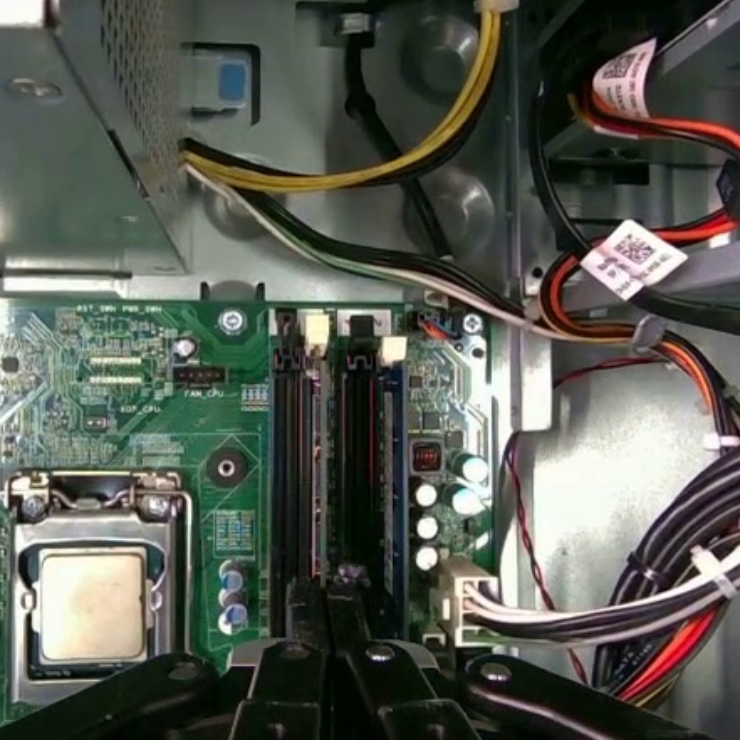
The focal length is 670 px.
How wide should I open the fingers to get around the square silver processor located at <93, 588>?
Somewhere near 3.0 centimeters.
